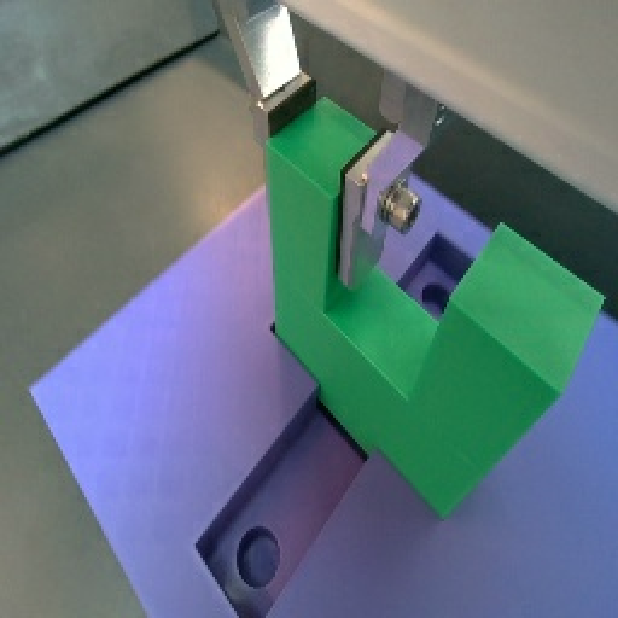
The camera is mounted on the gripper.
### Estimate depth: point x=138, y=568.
approx. 0.145 meters

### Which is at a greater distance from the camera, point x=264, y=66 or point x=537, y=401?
point x=264, y=66

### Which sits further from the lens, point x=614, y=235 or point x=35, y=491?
point x=614, y=235

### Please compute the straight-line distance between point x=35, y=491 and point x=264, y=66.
approx. 0.211 meters

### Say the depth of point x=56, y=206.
approx. 0.309 meters

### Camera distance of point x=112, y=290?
approx. 0.272 meters

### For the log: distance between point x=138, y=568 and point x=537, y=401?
approx. 0.145 meters

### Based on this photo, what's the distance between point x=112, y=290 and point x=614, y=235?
approx. 0.351 meters

